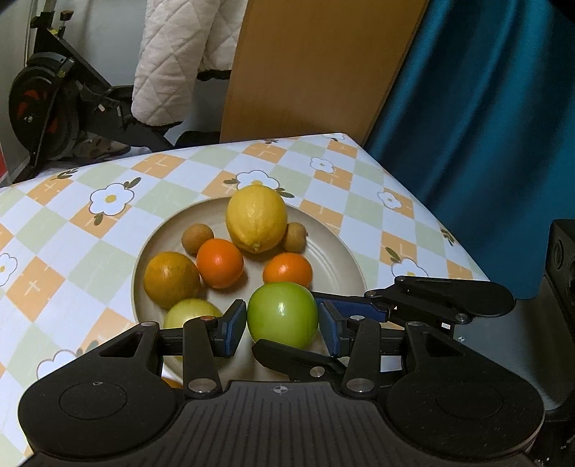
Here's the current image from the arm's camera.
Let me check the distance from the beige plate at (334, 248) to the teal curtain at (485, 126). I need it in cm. Around 39.4 centimetres, point to point.
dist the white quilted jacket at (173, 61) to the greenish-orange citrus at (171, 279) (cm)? 56.5 centimetres
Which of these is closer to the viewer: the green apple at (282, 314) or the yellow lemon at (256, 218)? The green apple is in front.
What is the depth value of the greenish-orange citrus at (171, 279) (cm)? Somewhere near 17.5 centimetres.
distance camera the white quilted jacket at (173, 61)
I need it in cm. The camera is 47.9 centimetres from the white quilted jacket at (173, 61).
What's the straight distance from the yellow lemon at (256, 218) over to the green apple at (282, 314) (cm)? Approximately 9.9 centimetres.
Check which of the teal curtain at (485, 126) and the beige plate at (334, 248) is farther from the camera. The teal curtain is the more distant one.
